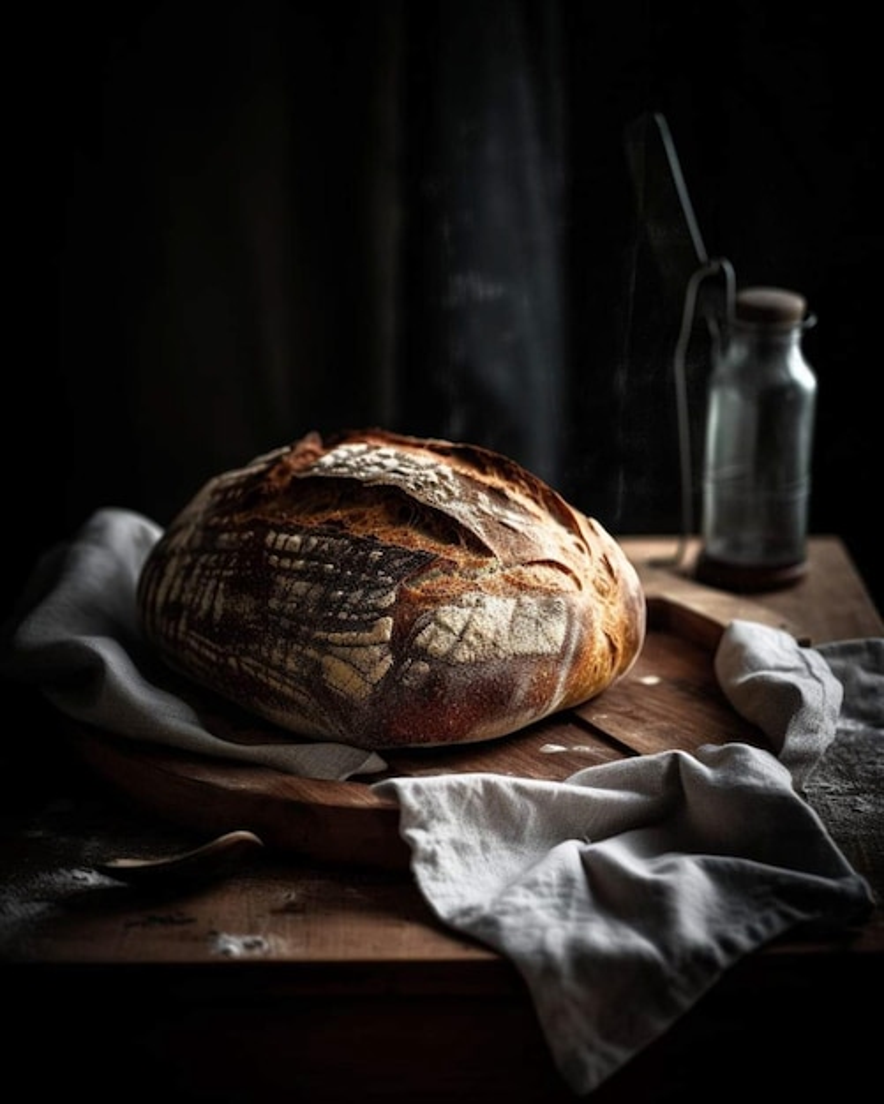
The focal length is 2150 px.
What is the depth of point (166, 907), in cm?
103.5
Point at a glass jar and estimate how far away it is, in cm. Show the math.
Position in the image: (759, 447)
Endpoints: (749, 588), (770, 288)
Apparent span = sqrt((770 - 749)^2 + (588 - 288)^2) = 301 px
Physical span: about 19.6 cm
Depth = focal length * physical span / apparent span = 2150 * 19.6 / 301 = 140.0 cm
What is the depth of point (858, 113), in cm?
148.4
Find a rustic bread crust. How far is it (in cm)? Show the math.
Position in the image: (392, 591)
Endpoints: (142, 574), (643, 612)
Apparent span = sqrt((643 - 142)^2 + (612 - 574)^2) = 502 px
Physical span: about 26.5 cm
Depth = focal length * physical span / apparent span = 2150 * 26.5 / 502 = 113.5 cm
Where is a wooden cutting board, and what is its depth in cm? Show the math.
Position in the image: (369, 819)
Endpoints: (120, 792), (724, 697)
Apparent span = sqrt((724 - 120)^2 + (792 - 697)^2) = 611 px
Physical span: about 32.0 cm
Depth = focal length * physical span / apparent span = 2150 * 32.0 / 611 = 112.6 cm
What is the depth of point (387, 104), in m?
1.660
